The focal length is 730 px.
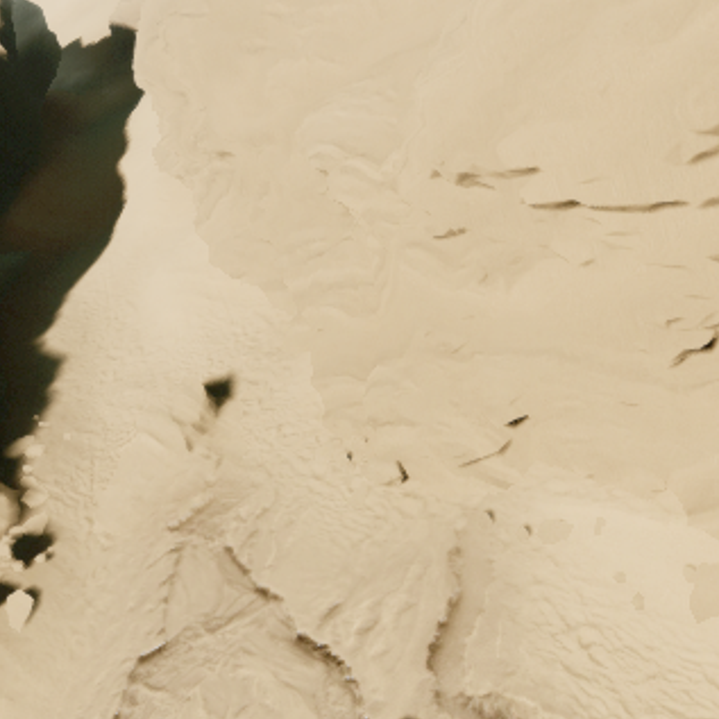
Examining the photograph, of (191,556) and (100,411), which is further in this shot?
(100,411)

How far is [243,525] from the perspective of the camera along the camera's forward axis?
756 inches

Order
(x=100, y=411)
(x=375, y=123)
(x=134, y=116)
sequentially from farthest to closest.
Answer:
1. (x=134, y=116)
2. (x=100, y=411)
3. (x=375, y=123)

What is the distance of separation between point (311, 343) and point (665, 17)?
13516mm

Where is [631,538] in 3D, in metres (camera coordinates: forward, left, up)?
(15.13, -4.81, -3.04)

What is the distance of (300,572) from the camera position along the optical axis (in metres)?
17.7

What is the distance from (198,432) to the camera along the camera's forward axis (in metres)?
21.3

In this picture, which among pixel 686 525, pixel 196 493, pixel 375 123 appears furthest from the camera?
pixel 196 493

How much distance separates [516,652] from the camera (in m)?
15.1

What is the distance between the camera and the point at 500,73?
1362 cm

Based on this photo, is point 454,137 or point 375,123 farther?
point 375,123

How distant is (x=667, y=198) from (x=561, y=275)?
3.39 metres

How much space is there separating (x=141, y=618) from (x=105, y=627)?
97 cm

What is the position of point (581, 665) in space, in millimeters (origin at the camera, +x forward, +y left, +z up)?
(14618, -3658, -5048)

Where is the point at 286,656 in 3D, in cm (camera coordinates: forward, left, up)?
(1649, 166, -594)

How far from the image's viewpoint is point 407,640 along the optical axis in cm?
1588

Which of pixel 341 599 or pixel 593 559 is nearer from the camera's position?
pixel 593 559

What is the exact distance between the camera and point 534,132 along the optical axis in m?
13.2

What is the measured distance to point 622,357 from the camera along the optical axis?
51.0ft

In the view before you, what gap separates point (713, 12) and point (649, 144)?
219 cm

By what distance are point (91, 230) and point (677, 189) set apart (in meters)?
29.6

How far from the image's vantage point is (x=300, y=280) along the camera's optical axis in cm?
2209

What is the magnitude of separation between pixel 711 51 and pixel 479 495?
10.3 m
